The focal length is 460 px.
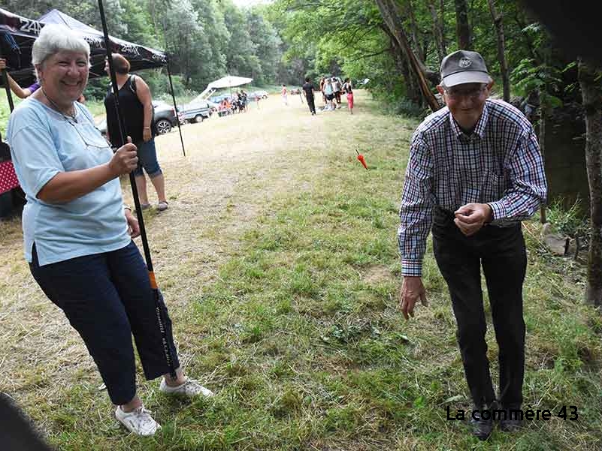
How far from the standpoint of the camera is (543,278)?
4779 millimetres

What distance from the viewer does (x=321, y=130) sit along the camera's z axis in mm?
13623

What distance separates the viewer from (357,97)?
3368cm

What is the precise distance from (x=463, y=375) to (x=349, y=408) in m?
0.86

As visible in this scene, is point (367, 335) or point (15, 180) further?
point (15, 180)

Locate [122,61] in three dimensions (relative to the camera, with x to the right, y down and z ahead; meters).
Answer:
(-2.17, -1.99, 5.58)

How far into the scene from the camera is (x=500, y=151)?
7.61 feet

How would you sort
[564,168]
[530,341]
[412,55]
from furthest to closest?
[564,168] → [412,55] → [530,341]

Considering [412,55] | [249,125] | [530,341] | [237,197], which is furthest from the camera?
[249,125]

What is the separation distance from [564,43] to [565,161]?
39.3 feet

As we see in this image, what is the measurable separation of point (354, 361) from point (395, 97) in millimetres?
20864

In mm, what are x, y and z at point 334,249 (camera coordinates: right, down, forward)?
(369, 264, 5106)

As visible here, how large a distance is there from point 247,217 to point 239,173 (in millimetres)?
2608

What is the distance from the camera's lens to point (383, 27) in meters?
12.9

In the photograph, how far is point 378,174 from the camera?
27.3ft

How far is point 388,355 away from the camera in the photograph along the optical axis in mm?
3309

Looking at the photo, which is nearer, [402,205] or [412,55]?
[402,205]

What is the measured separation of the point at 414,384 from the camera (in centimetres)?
299

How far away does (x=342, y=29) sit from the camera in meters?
15.8

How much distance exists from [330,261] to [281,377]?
5.94 feet

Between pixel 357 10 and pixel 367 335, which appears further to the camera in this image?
pixel 357 10

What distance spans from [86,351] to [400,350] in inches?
90.7

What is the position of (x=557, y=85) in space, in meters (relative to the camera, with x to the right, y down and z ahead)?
(4.42, -2.41, 8.14)
